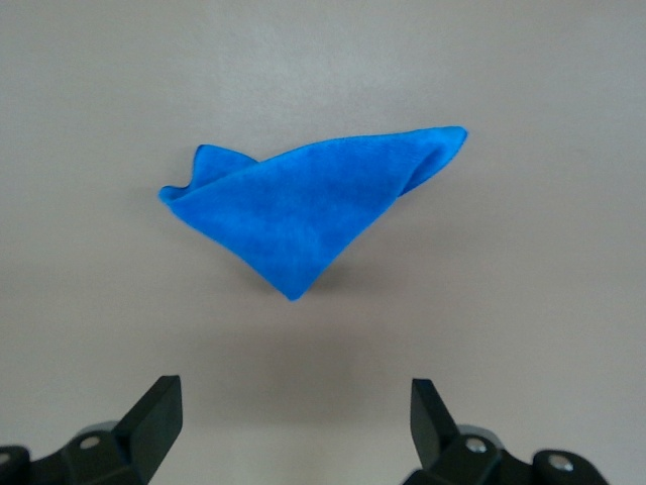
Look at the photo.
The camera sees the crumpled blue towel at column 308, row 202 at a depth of 38.7 cm.
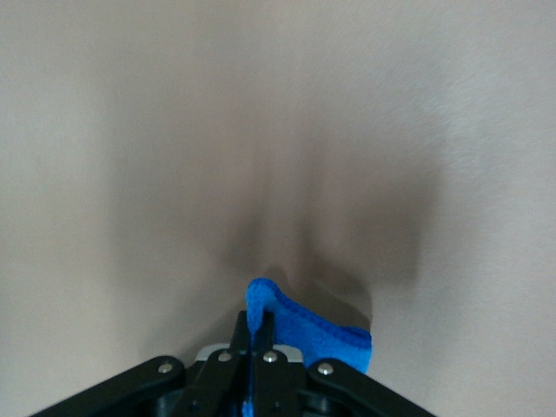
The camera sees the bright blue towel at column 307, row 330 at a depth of 15.9 cm.
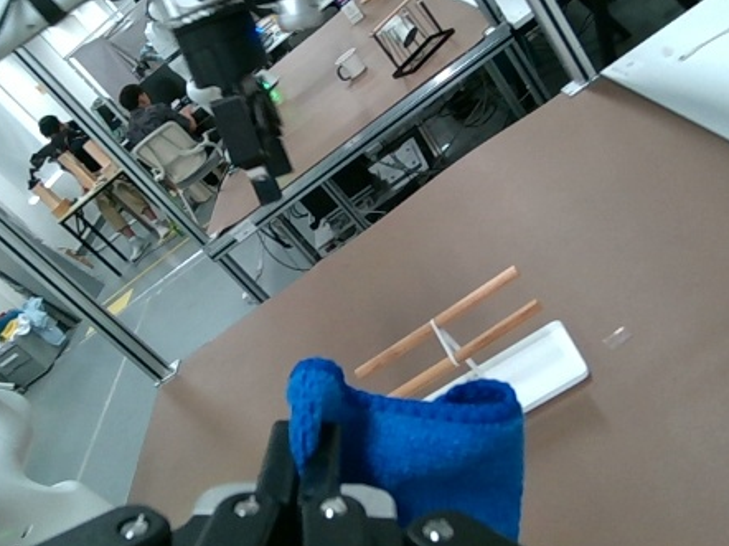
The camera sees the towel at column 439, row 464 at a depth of 16.1 cm.
